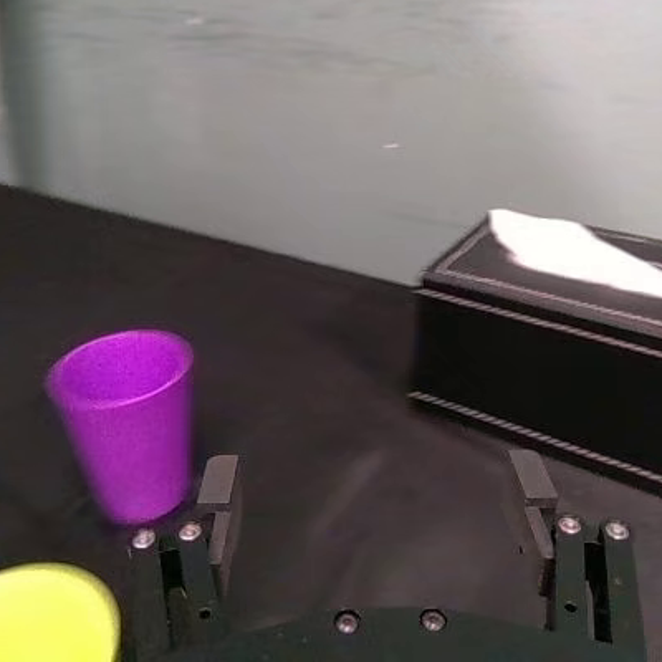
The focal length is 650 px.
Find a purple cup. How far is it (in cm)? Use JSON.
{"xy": [124, 421], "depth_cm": 29.3}
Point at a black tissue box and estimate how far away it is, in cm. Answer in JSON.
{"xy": [624, 364], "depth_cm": 32.7}
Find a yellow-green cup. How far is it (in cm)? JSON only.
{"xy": [14, 616], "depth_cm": 20.6}
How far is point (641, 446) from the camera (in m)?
0.341
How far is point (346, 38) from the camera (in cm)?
80.1
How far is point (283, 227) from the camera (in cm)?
97.1
